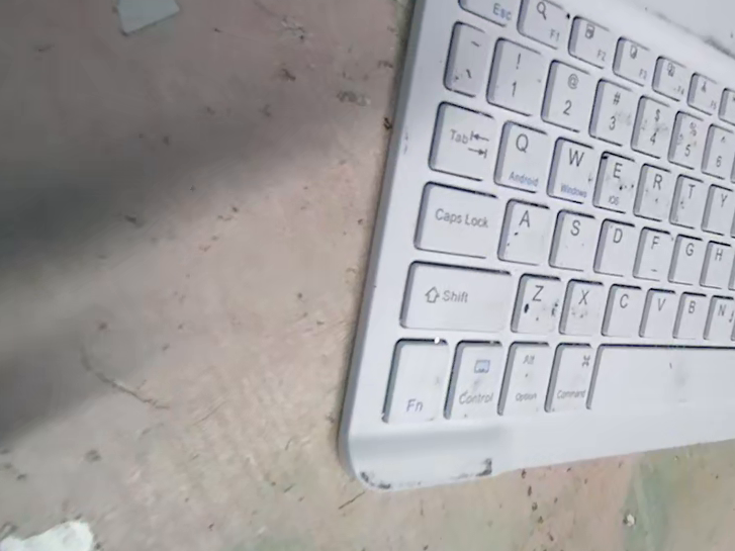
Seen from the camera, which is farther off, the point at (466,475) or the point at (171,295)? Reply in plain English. The point at (466,475), by depth.
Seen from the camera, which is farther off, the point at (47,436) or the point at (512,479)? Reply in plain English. The point at (512,479), by depth.
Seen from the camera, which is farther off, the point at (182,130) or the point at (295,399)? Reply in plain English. The point at (295,399), by depth.
